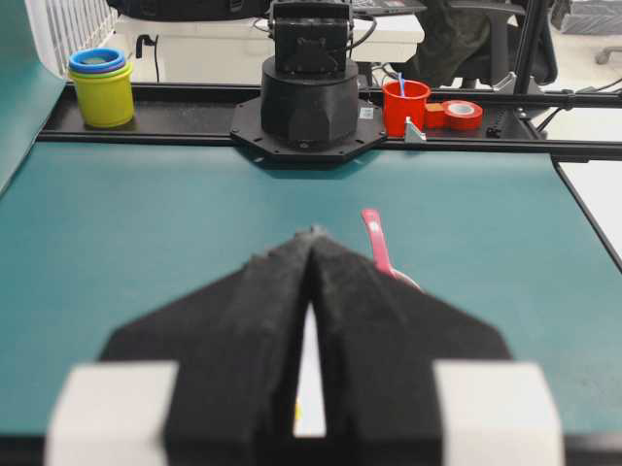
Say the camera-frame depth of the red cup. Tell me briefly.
Approximately 79.9 cm.
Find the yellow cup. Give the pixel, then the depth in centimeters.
(x=102, y=89), 77.0 cm
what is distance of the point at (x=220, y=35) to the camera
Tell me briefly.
Roughly 128.4 cm from the viewpoint.
